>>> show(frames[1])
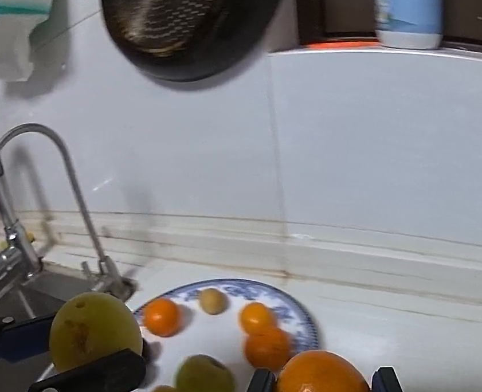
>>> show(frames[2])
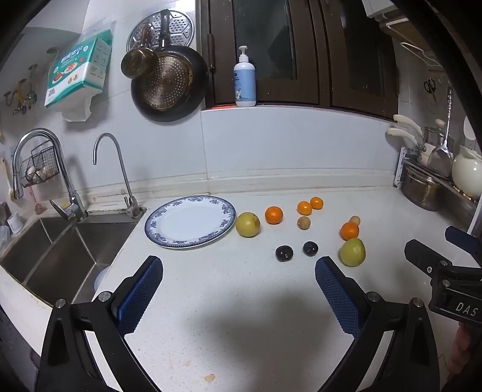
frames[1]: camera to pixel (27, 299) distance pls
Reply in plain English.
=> Around 512 millimeters.
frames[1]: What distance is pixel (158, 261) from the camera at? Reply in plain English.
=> Its depth is about 486 millimeters.
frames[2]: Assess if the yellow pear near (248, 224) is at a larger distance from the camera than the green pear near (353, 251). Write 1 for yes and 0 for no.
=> 1
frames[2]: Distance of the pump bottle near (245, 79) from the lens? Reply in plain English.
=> About 412 millimeters from the camera.
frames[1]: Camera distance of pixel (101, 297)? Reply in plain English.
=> 155 millimeters from the camera.
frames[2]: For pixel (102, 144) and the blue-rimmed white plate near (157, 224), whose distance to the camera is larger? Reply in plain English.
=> The farther one is pixel (102, 144).
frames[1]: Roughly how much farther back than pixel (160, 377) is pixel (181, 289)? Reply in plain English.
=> Approximately 105 millimeters.
